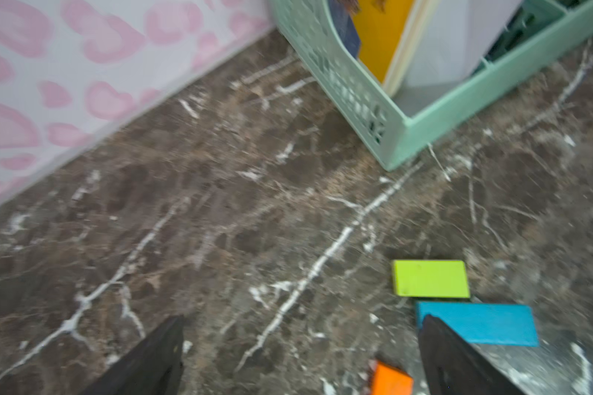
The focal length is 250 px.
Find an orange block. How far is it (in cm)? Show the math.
Position in the image: (391, 391)
Edges: (371, 386), (411, 393)
Size in the image = √((411 − 371)² + (393 − 386)²) = 41 px
Real size ≈ 3.3 cm
Depth = focal length × real size / size in the image = 250 × 3.3 / 41 = 20.1 cm
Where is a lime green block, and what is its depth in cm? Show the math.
Position in the image: (423, 278)
Edges: (394, 278), (467, 279)
Size in the image = √((467 − 394)² + (279 − 278)²) = 73 px
Real size ≈ 6.5 cm
Depth = focal length × real size / size in the image = 250 × 6.5 / 73 = 22.3 cm
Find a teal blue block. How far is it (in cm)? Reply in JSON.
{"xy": [485, 323], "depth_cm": 21.4}
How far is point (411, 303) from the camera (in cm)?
23.8
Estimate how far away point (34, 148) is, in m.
0.330
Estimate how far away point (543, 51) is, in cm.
23.7
